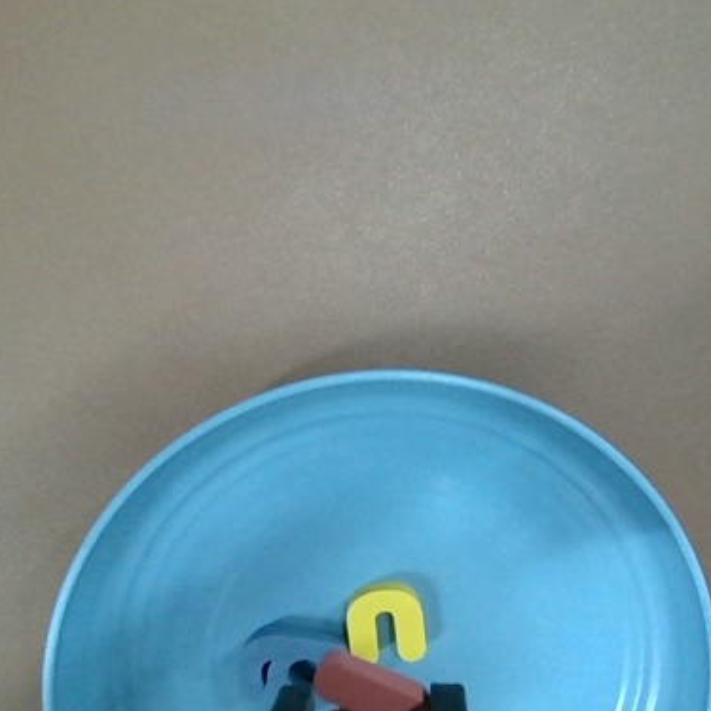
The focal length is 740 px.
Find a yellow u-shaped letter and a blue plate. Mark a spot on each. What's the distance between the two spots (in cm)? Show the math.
Yellow u-shaped letter: pixel (374, 601), depth ~ 22.3 cm
Blue plate: pixel (552, 569), depth ~ 23.0 cm
Gap across the image ~ 5.6 cm
Depth gap = 23.0 - 22.3 = 0.7 cm
Distance = sqrt(gap across the image**2 + depth gap**2) = sqrt(5.6**2 + 0.7**2) = 5.6 cm
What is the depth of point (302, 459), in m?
0.22
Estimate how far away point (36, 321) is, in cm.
21.2
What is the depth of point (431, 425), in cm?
21.5
